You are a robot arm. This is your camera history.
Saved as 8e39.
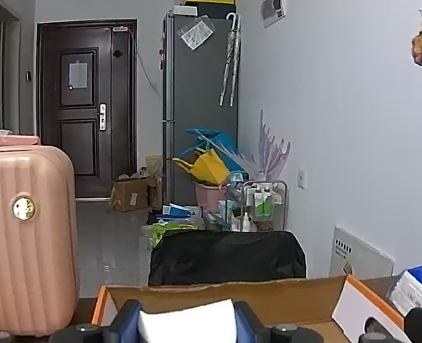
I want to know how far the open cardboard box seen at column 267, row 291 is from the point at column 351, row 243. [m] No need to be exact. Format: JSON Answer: {"result_m": 1.1}
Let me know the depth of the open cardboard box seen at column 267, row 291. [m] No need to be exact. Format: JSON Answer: {"result_m": 0.5}
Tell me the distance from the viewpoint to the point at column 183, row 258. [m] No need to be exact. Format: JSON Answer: {"result_m": 1.3}
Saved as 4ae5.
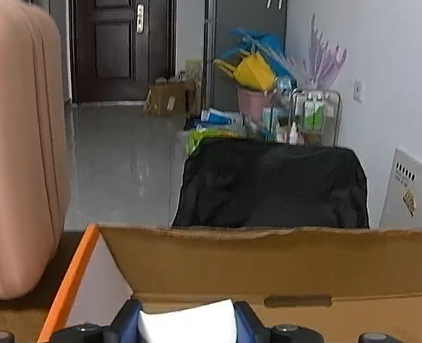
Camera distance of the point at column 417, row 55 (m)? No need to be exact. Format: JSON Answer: {"result_m": 1.2}
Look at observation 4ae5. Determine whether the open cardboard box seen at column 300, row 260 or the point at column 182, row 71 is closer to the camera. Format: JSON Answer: {"result": "open cardboard box seen at column 300, row 260"}
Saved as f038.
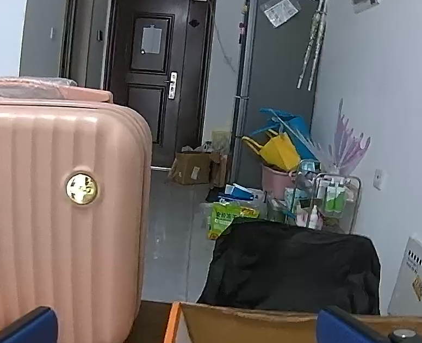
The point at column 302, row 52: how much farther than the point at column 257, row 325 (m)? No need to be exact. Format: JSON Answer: {"result_m": 2.5}
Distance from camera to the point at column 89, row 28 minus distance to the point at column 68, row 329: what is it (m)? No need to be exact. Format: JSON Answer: {"result_m": 3.4}
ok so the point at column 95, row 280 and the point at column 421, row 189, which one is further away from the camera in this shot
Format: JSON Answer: {"result": "point at column 421, row 189"}
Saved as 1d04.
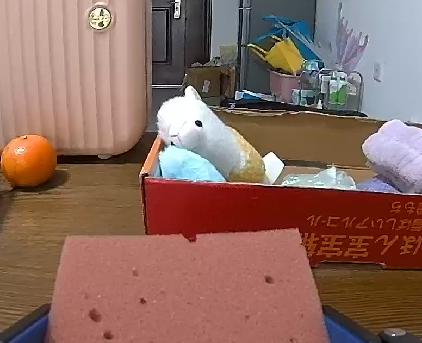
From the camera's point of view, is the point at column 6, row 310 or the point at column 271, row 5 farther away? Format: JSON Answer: {"result": "point at column 271, row 5"}
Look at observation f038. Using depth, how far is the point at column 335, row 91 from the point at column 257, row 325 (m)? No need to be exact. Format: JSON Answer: {"result_m": 2.3}
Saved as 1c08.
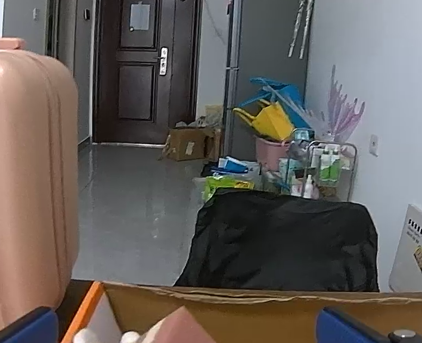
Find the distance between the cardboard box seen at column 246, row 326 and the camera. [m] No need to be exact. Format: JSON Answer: {"result_m": 0.3}
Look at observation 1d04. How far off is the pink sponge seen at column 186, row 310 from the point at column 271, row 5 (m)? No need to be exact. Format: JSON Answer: {"result_m": 3.0}
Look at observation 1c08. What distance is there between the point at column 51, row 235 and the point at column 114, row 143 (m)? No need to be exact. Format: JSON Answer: {"result_m": 4.5}
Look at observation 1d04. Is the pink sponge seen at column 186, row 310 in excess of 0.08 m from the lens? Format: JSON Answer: {"result": true}
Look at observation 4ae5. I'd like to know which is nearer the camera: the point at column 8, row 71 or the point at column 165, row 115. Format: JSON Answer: {"result": "point at column 8, row 71"}
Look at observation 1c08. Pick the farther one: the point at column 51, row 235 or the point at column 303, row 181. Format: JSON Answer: {"result": "point at column 303, row 181"}
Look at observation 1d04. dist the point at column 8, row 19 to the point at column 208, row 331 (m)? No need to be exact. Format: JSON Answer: {"result_m": 0.4}
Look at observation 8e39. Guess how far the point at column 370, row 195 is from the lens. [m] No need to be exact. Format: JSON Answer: {"result_m": 1.4}
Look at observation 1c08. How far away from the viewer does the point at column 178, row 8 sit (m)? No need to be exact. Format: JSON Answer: {"result_m": 4.3}
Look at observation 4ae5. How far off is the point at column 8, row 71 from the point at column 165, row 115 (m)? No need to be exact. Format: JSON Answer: {"result_m": 3.9}
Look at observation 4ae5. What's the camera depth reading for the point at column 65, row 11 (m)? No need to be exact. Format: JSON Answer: {"result_m": 4.0}
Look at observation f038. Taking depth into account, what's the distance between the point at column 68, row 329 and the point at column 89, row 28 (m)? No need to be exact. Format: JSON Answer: {"result_m": 3.9}
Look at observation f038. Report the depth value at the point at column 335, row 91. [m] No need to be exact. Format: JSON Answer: {"result_m": 2.5}
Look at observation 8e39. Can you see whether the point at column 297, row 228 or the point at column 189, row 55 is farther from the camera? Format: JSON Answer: {"result": "point at column 189, row 55"}
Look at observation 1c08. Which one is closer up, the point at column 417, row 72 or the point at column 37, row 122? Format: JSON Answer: {"result": "point at column 37, row 122"}
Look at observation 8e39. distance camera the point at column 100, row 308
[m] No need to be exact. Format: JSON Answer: {"result_m": 0.4}
